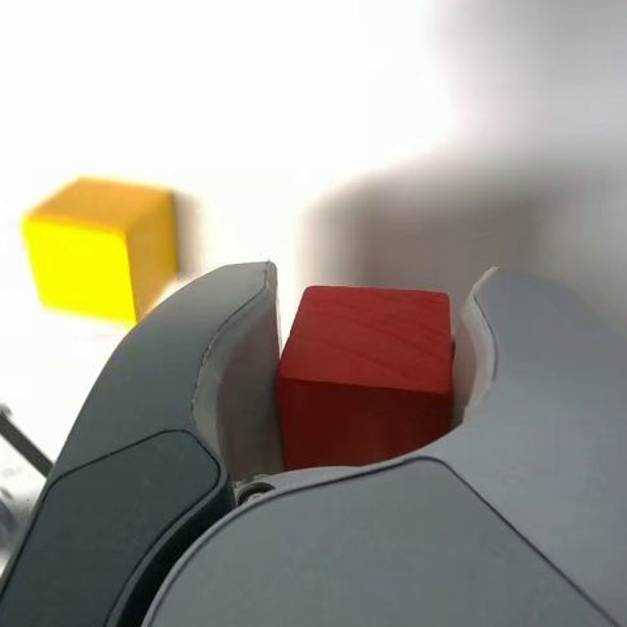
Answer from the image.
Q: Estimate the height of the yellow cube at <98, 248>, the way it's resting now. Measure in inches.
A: 1.6 inches
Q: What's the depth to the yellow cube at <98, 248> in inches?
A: 6.7 inches
